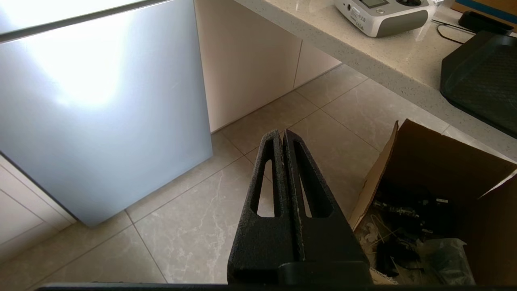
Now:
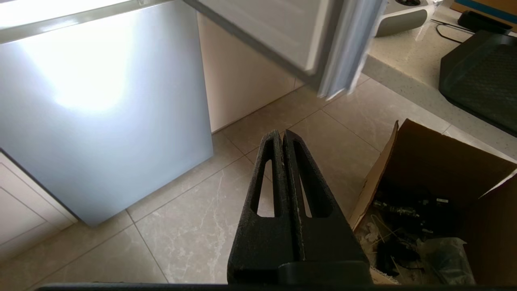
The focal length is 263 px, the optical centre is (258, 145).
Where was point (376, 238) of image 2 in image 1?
[375, 238]
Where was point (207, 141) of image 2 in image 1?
[207, 141]
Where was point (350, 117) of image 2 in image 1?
[350, 117]
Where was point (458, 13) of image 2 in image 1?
[459, 14]
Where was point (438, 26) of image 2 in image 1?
[438, 27]
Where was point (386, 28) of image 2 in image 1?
[386, 29]
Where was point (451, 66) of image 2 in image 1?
[452, 67]
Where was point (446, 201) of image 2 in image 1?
[446, 201]
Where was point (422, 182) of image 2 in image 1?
[422, 182]
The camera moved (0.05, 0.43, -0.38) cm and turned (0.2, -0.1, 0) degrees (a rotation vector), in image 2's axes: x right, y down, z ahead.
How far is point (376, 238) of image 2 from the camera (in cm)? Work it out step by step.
Same point in image 1: (375, 238)
Lens distortion: small
Without the rotation = (375, 238) rotated by (-0.2, 0.1, 0) degrees = (376, 239)
Disparity in y = 239 − 238 = 1 px, too small to triangulate
Depth by eye ≈ 112.7 cm
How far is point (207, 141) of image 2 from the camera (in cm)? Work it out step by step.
Same point in image 1: (207, 141)
Lens distortion: small
Without the rotation = (207, 141) rotated by (-0.2, 0.1, 0) degrees = (207, 142)
Disparity in y = 142 − 141 = 1 px, too small to triangulate
Depth by eye ≈ 124.6 cm
